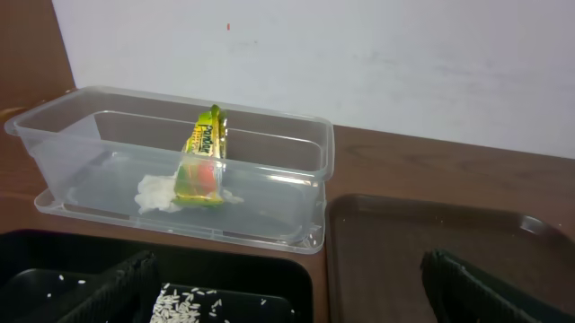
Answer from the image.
Left/right offset of the black tray located at 42,255 with respect to the end effector? Use inches.
Answer:
Left by 8.6 inches
How far apart are the fingertips and the brown tray located at 384,229? Use inches.
Answer:
Approximately 11.2 inches
How far ahead of the fingertips, in the direction they point, is the black tray located at 42,255? Use inches.
Answer:
Approximately 4.8 inches
